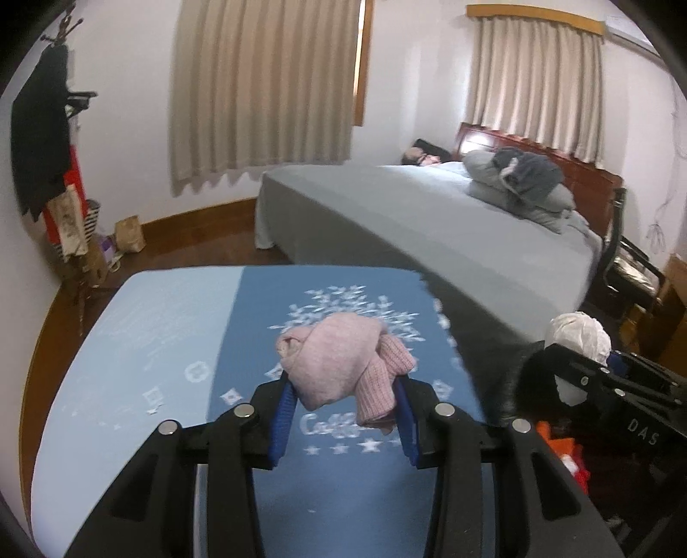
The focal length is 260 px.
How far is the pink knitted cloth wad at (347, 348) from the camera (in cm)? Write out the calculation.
Real size: about 3.9 cm
Opposite edges: (331, 403), (358, 314)
Apparent size = sqrt((358 - 331)^2 + (403 - 314)^2) = 93 px
Distance from the camera = focal length * real size / apparent size = 260 * 3.9 / 93 = 10.9 cm
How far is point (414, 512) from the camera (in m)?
0.17
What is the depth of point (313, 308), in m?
0.39
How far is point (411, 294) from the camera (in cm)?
43.9
